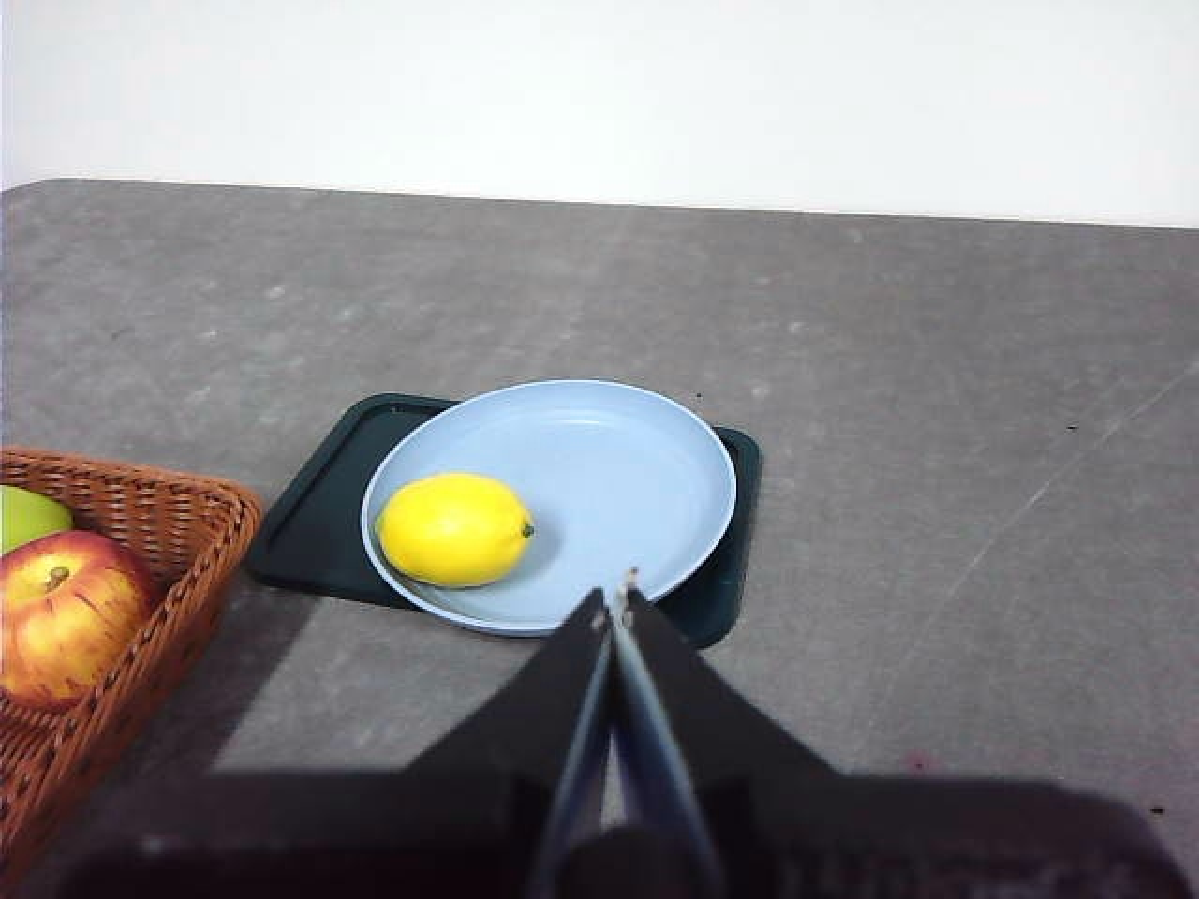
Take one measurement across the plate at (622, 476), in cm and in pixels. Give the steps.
True size: about 19.7 cm
Edge pixels: (369, 558), (724, 449)
Apparent size = sqrt((724 - 369)^2 + (558 - 449)^2) = 371 px
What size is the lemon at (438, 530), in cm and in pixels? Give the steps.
True size: about 7.6 cm
Edge pixels: (375, 530), (532, 530)
Apparent size = 532 - 375 = 157 px
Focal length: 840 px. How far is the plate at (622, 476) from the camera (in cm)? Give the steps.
Depth = focal length * true size / apparent size = 840 * 19.7 / 371 = 44.6 cm
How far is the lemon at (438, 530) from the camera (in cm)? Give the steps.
Depth = focal length * true size / apparent size = 840 * 7.6 / 157 = 40.7 cm
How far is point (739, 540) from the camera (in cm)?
45.5
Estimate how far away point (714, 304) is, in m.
0.655
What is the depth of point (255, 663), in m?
0.415
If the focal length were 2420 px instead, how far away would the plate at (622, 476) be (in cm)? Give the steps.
Depth = focal length * true size / apparent size = 2420 * 19.7 / 371 = 128.5 cm
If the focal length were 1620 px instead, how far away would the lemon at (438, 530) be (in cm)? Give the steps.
Depth = focal length * true size / apparent size = 1620 * 7.6 / 157 = 78.4 cm
